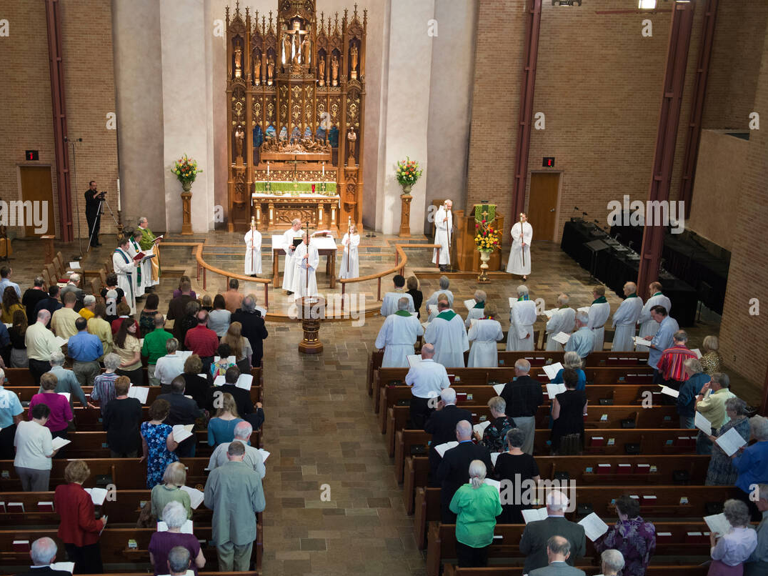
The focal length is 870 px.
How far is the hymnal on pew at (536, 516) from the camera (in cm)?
719.9
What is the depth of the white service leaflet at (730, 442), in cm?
849.2
